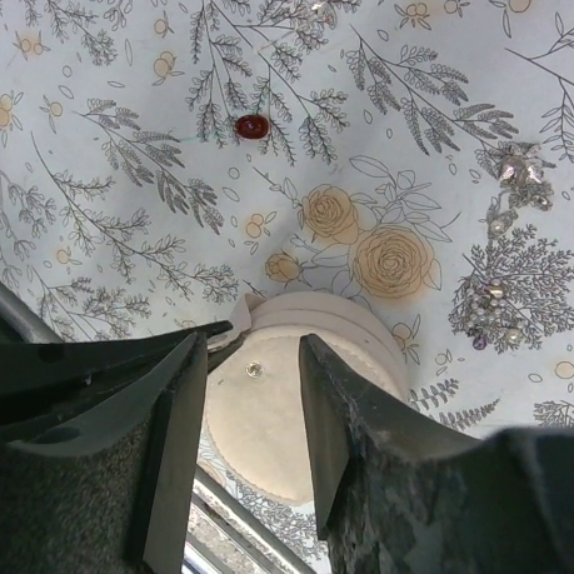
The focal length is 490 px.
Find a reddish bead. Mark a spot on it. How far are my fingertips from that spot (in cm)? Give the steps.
Where the fingertips would meet: at (253, 340), depth ≈ 14.9 cm
Reddish bead: at (249, 126), depth ≈ 25.0 cm
Ahead = object depth − fingertip depth = 25.0 − 14.9 = 10.1 cm
Right of the fingertips ≈ -0.3 cm
Down from the fingertips ≈ -9.7 cm
Straight-line distance = √(ahead² + right² + down²) = √(10.1² + (-0.3)² + (-9.7)²) = 14.0 cm
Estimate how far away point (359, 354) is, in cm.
21.3
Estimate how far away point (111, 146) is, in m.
0.283
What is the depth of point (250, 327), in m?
0.227
